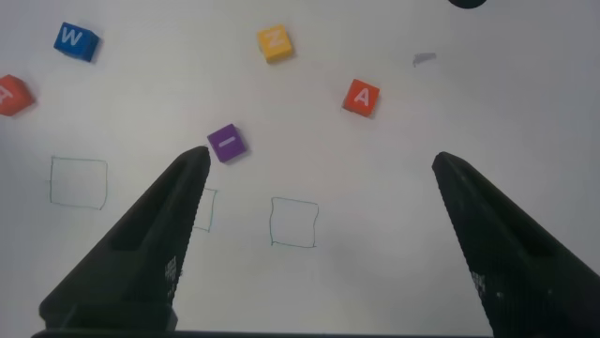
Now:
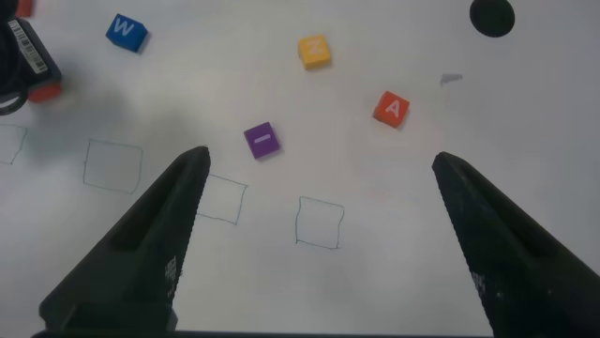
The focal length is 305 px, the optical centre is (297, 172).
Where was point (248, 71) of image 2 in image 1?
[208, 71]
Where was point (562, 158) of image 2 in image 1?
[544, 133]
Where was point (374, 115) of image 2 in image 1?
[343, 106]
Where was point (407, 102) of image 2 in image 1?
[377, 89]
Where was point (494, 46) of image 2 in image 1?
[470, 18]
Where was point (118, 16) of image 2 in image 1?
[64, 25]
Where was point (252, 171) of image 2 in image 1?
[221, 175]
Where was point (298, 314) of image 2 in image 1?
[279, 315]
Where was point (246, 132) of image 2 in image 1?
[209, 137]
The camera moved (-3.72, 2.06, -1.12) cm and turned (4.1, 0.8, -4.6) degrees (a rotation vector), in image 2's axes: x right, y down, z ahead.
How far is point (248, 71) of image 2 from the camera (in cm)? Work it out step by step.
Same point in image 1: (208, 71)
Lens distortion: small
Without the rotation = (208, 71) rotated by (-4.1, -0.8, 4.6) degrees = (213, 88)
Parallax in x = 213 - 248 = -35 px
Pixels from centre = 213 - 297 = -84 px
Depth = (focal length × move right - pixels from centre × move ahead) / parallax = (305 × (-3.72) - (-84) × (-1.12)) / (-35) = (-1134.6 - 94.08) / (-35) = -1228.68 / (-35) = 35.1 cm
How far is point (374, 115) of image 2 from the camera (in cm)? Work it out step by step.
Same point in image 1: (343, 106)
Lens distortion: small
Without the rotation = (343, 106) rotated by (-4.1, -0.8, 4.6) degrees = (342, 132)
Parallax in x = 342 - 374 = -32 px
Pixels from centre = 342 - 297 = 45 px
Depth = (focal length × move right - pixels from centre × move ahead) / parallax = (305 × (-3.72) - 45 × (-1.12)) / (-32) = (-1134.6 - (-50.4)) / (-32) = -1084.2 / (-32) = 33.9 cm
